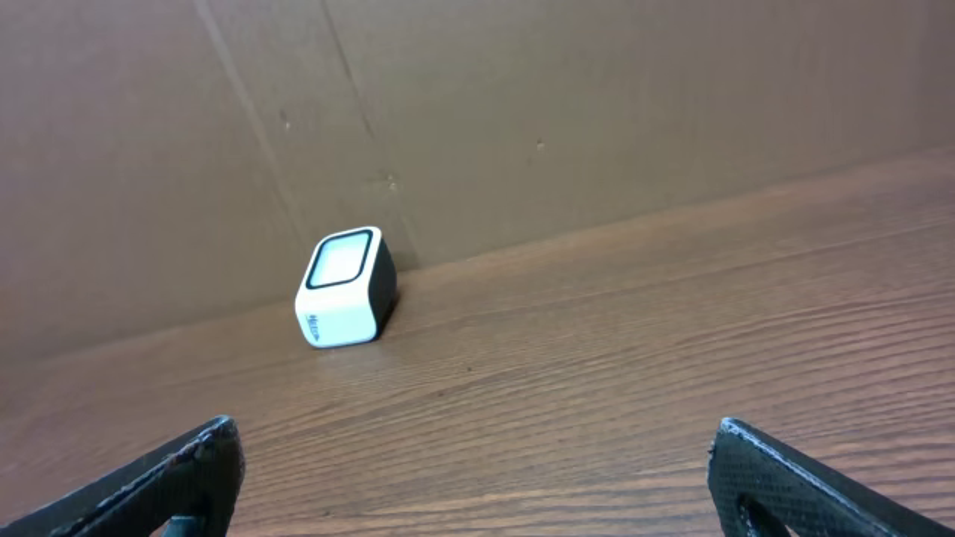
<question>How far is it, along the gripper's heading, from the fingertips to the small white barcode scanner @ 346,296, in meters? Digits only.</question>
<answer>0.374</answer>
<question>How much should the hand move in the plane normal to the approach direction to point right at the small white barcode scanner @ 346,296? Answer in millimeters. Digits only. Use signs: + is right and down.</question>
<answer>[-134, 167]</answer>
